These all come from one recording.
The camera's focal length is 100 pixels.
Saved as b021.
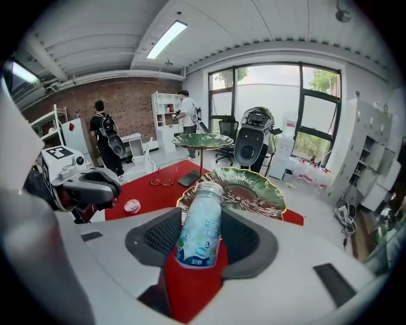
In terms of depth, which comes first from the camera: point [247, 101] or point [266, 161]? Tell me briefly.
Closer: point [266, 161]
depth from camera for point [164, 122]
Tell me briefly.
Point [164, 122] sits about 3.10 m away.
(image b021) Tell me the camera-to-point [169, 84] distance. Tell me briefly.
The depth is 2.92 m.
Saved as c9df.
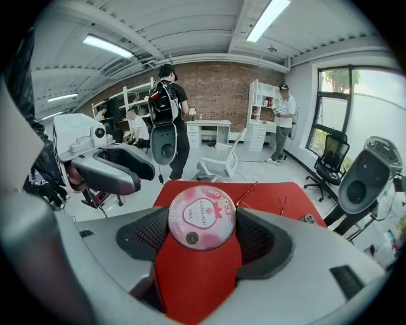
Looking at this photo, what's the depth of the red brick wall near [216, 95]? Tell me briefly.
Maybe 2.59 m.
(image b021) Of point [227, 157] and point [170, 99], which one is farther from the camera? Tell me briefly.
Farther: point [170, 99]
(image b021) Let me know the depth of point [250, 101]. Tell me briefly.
Roughly 2.19 m.
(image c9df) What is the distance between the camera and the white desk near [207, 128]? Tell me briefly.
I'd estimate 2.99 m.
